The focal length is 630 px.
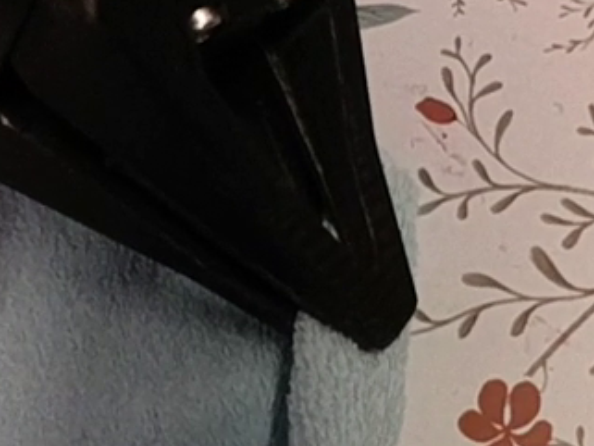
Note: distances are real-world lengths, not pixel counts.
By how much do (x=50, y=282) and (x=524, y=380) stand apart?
109 millimetres

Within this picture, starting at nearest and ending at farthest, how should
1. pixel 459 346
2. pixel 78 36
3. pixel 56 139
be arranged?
pixel 78 36 → pixel 56 139 → pixel 459 346

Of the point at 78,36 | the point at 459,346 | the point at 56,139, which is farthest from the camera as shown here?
the point at 459,346

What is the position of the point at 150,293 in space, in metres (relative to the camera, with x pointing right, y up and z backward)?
(-0.032, -0.015, -0.136)

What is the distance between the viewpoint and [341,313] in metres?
0.105

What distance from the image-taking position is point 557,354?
0.384ft

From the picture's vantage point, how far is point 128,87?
80 millimetres

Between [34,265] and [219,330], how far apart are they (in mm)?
54

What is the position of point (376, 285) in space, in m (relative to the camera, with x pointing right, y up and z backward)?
(0.014, -0.011, -0.110)

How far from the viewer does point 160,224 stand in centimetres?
10.4

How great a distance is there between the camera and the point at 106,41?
0.247 ft

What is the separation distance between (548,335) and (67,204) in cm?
9.6

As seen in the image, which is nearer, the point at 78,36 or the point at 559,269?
the point at 78,36

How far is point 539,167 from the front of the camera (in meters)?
0.140

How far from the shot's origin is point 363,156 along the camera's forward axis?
0.112 m

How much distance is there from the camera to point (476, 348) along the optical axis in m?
0.122

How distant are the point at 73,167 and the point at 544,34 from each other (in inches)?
5.12

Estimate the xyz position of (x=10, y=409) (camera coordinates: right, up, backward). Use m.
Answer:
(-0.066, -0.041, -0.130)

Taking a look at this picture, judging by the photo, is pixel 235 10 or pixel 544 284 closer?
pixel 235 10

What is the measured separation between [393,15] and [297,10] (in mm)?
81

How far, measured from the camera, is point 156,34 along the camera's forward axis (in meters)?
0.078
